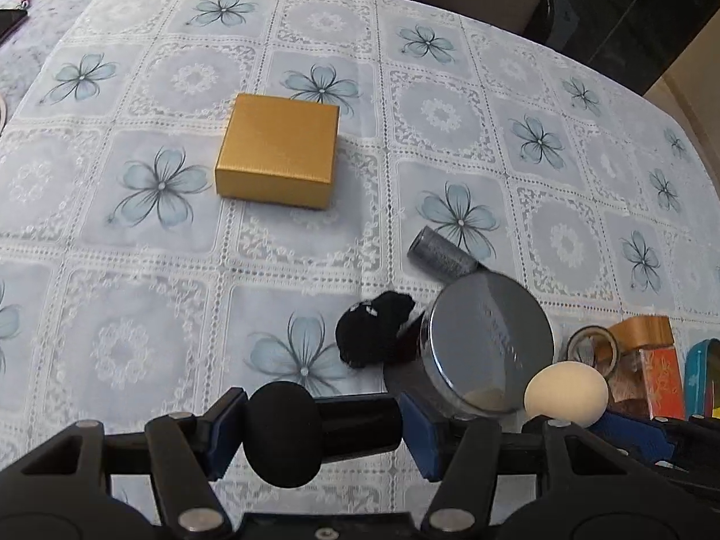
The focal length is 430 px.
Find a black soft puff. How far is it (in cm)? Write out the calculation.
Pixel: (370, 332)
Opposite edges: (359, 367), (382, 292)
Apparent span = √((382 - 359)² + (367 - 292)²) = 78 px
Real span ≈ 5.3 cm
Distance = focal length × real span / apparent span = 430 × 5.3 / 78 = 29.2 cm
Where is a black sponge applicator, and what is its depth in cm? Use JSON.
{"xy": [284, 432], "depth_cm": 13.2}
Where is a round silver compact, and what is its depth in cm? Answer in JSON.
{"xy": [488, 341], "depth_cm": 21.6}
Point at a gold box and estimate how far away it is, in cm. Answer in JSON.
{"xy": [279, 148], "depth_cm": 30.6}
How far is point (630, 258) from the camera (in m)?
0.40
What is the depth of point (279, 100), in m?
0.33
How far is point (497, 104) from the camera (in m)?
0.44
